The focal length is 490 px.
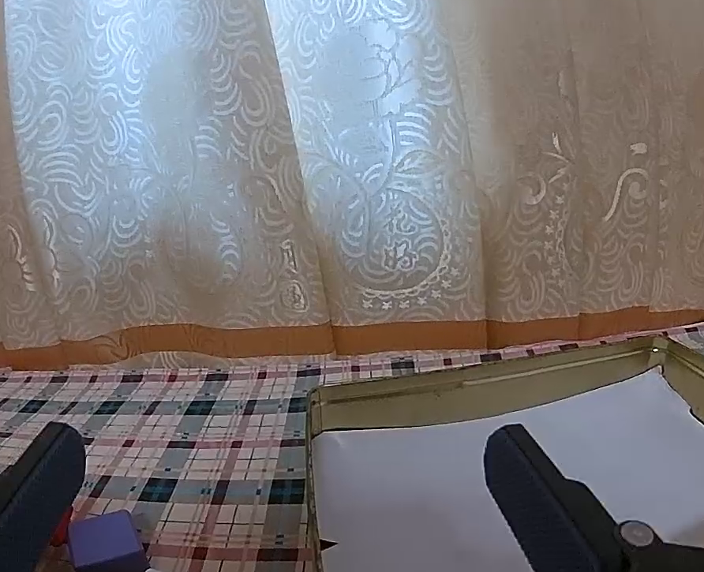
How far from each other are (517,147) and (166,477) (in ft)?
1.28

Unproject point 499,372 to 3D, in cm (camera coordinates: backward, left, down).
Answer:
(-32.1, -10.3, 5.9)

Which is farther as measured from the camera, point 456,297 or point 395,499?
point 456,297

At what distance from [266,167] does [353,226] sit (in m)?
0.09

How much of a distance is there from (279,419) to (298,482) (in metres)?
0.08

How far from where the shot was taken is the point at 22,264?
40.9 centimetres

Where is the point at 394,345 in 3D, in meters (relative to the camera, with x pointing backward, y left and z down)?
(-0.465, -0.041, 0.057)

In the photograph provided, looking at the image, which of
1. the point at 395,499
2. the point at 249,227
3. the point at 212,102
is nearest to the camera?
the point at 395,499

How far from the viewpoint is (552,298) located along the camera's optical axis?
452mm

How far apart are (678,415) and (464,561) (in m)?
0.21

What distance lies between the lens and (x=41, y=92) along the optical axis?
0.35 metres

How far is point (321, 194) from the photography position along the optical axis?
41.6 centimetres

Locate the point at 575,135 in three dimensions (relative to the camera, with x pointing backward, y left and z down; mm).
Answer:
(-397, -209, -135)

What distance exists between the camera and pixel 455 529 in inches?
8.96

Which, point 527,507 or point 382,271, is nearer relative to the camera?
point 527,507

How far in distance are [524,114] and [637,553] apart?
408 millimetres

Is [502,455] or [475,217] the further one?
[475,217]

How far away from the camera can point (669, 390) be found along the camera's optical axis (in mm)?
319

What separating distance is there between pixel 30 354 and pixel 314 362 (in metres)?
0.31

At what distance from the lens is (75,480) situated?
0.287 ft

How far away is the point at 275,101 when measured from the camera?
37.7 centimetres

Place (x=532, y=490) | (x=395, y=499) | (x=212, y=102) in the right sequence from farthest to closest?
(x=212, y=102) > (x=395, y=499) > (x=532, y=490)

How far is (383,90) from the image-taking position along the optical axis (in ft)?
1.25
